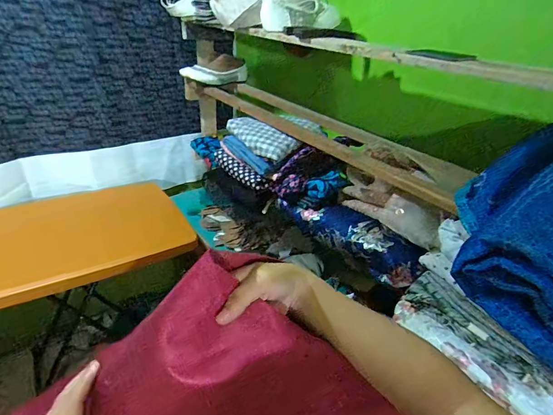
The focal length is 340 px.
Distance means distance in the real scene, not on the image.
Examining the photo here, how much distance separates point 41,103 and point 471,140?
1.308 meters

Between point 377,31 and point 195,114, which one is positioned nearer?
point 377,31

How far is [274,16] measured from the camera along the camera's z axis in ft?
2.800

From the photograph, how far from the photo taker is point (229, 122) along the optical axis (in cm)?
100.8

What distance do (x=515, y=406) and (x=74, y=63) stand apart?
1391 mm

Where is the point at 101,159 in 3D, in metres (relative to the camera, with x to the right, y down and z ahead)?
(-0.661, -0.181, 1.281)

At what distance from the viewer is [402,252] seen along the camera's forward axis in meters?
0.696

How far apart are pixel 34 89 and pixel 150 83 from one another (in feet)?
1.199

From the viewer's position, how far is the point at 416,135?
3.845ft

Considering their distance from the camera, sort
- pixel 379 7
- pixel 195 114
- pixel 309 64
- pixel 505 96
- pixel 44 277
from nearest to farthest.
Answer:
pixel 505 96
pixel 44 277
pixel 379 7
pixel 309 64
pixel 195 114

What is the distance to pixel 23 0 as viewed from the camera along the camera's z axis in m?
0.959

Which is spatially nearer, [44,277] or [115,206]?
[44,277]

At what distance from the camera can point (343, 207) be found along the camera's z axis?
2.776 feet

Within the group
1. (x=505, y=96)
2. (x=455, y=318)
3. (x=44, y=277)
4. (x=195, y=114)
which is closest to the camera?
(x=455, y=318)

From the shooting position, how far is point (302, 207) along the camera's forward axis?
0.884m

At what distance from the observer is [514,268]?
1.284ft

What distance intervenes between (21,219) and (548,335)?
128.2cm

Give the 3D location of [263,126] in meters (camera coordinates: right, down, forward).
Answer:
(-0.037, -0.230, 0.967)

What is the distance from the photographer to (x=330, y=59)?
117.1cm

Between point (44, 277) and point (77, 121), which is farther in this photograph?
point (77, 121)

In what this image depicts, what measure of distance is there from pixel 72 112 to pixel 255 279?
114.4cm

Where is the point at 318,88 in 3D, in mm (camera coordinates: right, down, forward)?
(158, -452, 1287)

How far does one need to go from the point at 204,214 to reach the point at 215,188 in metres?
0.271
